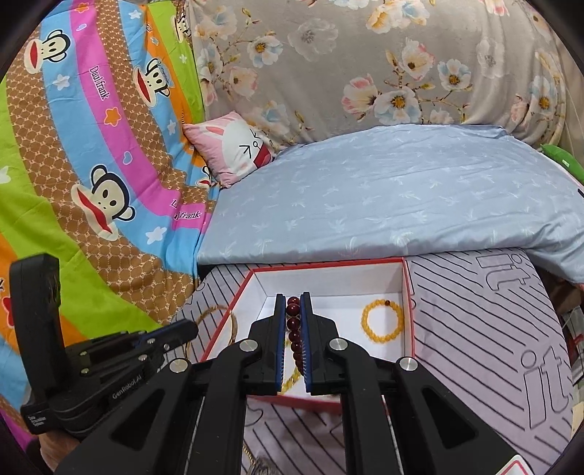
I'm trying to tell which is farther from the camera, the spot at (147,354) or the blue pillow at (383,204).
the blue pillow at (383,204)
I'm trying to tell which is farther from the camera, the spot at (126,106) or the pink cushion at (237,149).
the pink cushion at (237,149)
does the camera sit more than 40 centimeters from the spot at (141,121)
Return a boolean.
true
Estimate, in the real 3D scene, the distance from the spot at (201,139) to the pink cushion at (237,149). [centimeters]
17.0 centimeters
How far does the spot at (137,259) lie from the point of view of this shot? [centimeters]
45.8 centimeters
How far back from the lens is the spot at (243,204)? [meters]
0.685 meters
